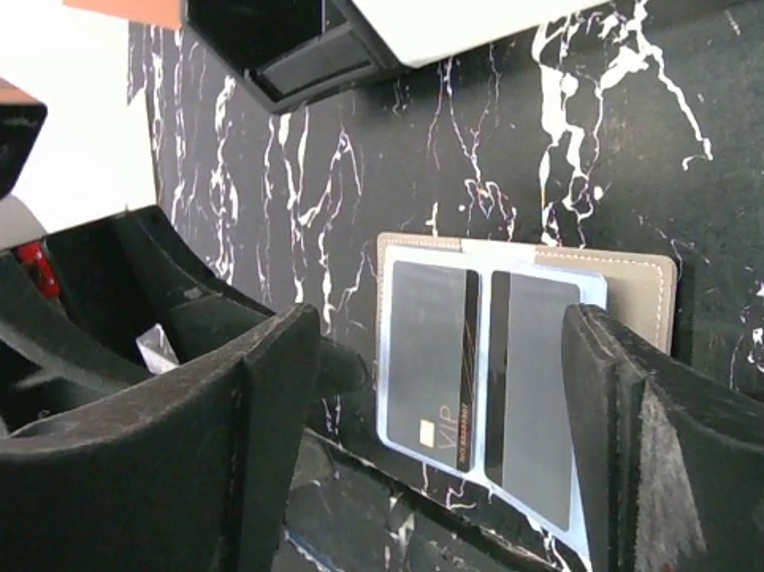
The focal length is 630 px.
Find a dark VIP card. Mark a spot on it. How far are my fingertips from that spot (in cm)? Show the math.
Where the fingertips would meet: pixel (439, 315), depth ≈ 14.9 cm
Dark VIP card: pixel (435, 298), depth ≈ 27.0 cm
Forward = object depth − fingertip depth = 27.0 − 14.9 = 12.1 cm
Right of the fingertips ≈ -0.8 cm
Down from the fingertips ≈ 0.6 cm
Straight-line distance = √(forward² + right² + down²) = √(12.1² + (-0.8)² + 0.6²) = 12.1 cm
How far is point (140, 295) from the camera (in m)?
0.255
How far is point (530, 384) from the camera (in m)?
0.232
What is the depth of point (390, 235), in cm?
31.3
